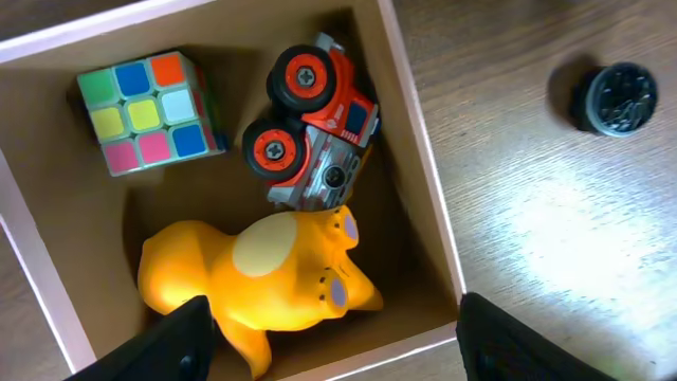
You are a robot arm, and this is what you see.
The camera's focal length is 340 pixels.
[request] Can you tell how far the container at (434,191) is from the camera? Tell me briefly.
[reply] Its depth is about 0.163 meters.
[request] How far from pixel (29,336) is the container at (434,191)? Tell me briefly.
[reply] Looks like 0.309 meters.
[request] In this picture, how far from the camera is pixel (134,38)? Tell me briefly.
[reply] Maybe 0.160 meters.
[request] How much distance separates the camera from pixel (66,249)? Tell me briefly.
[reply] Somewhere near 0.165 meters.
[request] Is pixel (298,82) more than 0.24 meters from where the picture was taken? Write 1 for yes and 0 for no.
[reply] 0
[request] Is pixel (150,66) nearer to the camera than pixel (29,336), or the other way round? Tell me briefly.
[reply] Pixel (150,66), by the look of it.
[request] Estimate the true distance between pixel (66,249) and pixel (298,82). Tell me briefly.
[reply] Roughly 0.143 meters.
